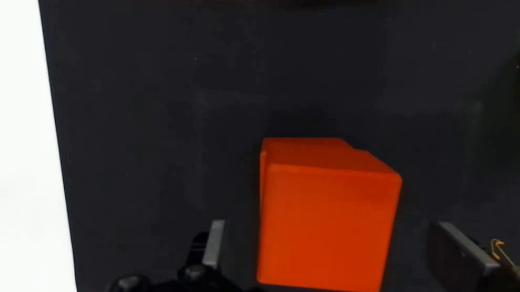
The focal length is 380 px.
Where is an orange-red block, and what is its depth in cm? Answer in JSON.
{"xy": [329, 185], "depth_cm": 14.6}
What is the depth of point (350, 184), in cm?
14.6
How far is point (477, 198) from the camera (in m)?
0.261
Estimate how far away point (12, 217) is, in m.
0.283
